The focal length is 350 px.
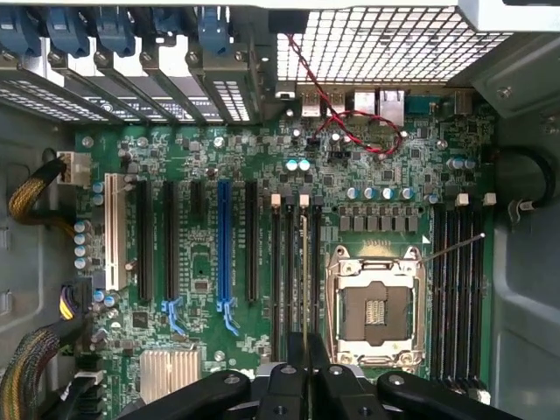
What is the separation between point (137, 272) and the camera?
0.261 m

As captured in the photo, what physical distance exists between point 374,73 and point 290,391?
190mm

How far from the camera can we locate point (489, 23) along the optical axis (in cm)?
12.7

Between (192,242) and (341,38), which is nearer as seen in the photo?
(341,38)

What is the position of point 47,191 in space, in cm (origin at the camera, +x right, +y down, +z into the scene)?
(-16.3, -1.6, 24.0)

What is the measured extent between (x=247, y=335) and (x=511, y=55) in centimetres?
24.6

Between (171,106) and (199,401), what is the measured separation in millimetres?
185

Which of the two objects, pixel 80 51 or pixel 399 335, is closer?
pixel 80 51

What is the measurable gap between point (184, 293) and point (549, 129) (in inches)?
10.72

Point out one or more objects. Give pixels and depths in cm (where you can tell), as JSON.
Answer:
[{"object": "CPU socket", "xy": [376, 307], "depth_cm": 26.7}, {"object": "ram", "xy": [304, 279]}]

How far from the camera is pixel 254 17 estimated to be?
146 millimetres

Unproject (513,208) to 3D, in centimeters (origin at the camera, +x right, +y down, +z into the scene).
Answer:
(16.9, -0.4, 24.7)

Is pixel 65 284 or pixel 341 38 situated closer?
pixel 341 38

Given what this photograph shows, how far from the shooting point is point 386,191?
258 mm

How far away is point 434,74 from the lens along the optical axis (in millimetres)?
214

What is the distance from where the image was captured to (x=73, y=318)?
0.214 meters

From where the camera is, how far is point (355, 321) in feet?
0.874

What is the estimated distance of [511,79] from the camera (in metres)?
0.185
